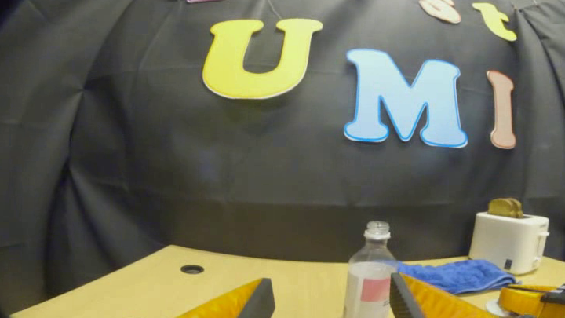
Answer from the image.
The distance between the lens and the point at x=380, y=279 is twenty-seven centimetres.
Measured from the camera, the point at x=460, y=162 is sixty-three centimetres away.
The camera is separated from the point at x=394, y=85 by sixty-eight centimetres.
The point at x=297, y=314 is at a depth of thirty-seven centimetres.
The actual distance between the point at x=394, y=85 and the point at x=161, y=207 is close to eighty-four centimetres.
